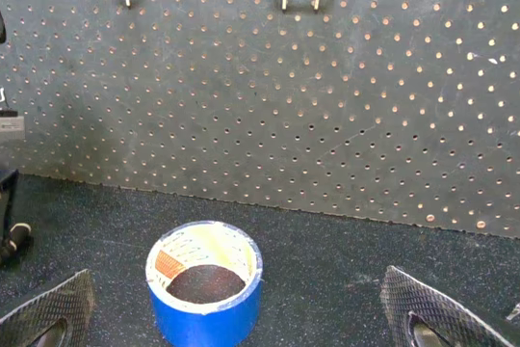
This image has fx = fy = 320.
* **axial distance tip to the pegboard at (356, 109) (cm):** 23
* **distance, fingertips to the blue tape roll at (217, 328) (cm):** 13
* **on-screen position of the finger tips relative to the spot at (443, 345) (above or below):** above
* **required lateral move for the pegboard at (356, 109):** right
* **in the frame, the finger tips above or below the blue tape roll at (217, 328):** above
